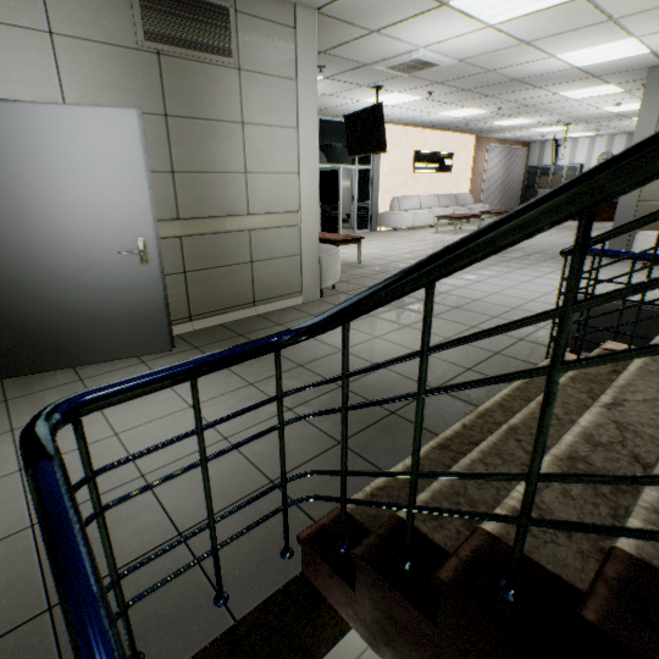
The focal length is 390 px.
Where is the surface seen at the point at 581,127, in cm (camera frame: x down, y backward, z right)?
(-720, -1423, 890)

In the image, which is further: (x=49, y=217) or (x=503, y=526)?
(x=49, y=217)

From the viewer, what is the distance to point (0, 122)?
8.39 feet

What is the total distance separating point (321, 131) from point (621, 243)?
764 cm

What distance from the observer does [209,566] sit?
5.24ft

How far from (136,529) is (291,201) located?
384 centimetres

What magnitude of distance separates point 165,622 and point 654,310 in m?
3.53

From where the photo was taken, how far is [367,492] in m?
1.76

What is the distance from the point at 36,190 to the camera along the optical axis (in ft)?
9.06

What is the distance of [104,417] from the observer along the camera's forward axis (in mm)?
2595

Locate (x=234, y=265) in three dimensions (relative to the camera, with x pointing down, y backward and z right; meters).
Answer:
(-0.73, -4.38, -1.09)

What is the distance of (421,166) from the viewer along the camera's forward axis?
13.9m

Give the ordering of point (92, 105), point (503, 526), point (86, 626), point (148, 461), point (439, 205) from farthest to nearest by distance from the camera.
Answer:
point (439, 205), point (92, 105), point (148, 461), point (503, 526), point (86, 626)

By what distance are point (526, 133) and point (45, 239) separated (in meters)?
17.6

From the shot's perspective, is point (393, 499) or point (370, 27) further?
point (370, 27)

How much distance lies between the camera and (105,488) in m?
1.99

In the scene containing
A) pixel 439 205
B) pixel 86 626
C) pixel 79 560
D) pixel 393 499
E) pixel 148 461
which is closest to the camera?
pixel 86 626

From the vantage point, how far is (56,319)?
3.08 meters

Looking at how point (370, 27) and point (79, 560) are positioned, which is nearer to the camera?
point (79, 560)

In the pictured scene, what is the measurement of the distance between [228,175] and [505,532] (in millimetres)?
3973

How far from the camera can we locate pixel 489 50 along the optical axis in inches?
226

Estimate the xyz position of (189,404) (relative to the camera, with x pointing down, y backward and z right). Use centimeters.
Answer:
(54, -277, -101)

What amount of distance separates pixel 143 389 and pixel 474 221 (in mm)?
17215
